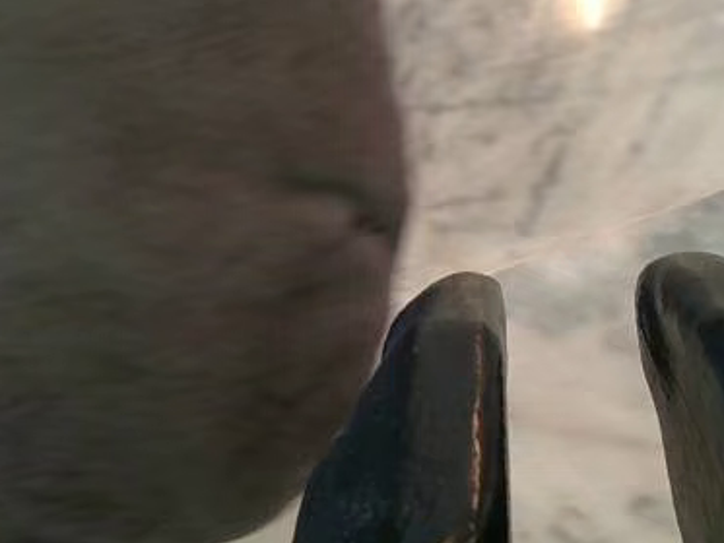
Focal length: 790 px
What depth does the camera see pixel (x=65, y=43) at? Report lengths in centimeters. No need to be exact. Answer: Approximately 11 centimeters
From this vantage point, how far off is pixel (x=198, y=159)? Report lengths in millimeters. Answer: Approximately 112 millimeters
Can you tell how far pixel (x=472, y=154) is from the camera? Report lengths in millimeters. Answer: Approximately 689 millimeters
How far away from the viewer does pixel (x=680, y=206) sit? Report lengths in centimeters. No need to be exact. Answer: Approximately 71 centimeters
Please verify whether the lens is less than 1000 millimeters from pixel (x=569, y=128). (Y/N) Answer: Y
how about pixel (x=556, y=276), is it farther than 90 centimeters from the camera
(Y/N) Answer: N
